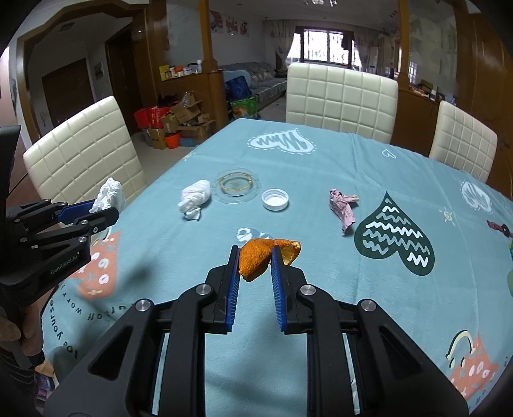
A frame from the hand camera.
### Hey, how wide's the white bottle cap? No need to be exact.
4 cm

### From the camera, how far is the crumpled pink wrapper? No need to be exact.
26 cm

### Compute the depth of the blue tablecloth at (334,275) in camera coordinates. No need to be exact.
21 cm

